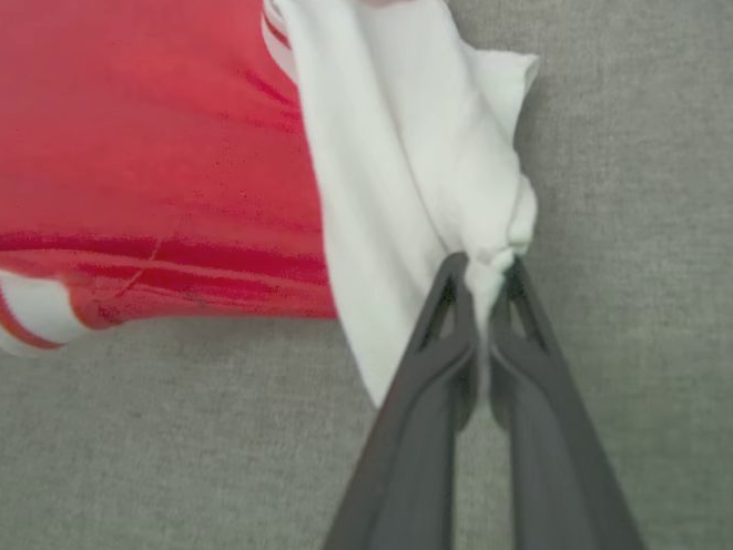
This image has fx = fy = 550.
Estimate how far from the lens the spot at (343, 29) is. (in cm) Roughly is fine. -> 15 cm
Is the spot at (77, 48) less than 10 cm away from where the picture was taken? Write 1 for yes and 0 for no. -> 0
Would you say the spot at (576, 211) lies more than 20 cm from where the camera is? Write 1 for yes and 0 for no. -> 0
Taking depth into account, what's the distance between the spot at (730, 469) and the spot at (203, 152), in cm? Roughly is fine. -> 19 cm
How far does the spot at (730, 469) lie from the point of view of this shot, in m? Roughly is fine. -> 0.11 m
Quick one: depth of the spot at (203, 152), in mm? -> 203 mm
